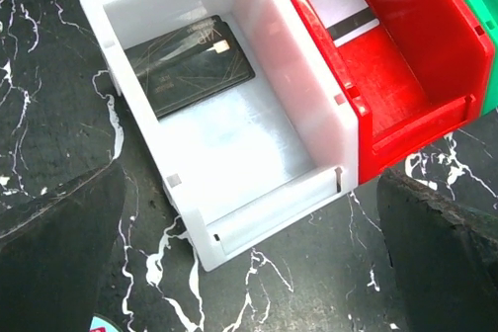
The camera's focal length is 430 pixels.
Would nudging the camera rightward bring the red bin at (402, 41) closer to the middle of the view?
yes
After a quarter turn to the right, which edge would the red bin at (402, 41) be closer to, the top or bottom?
bottom
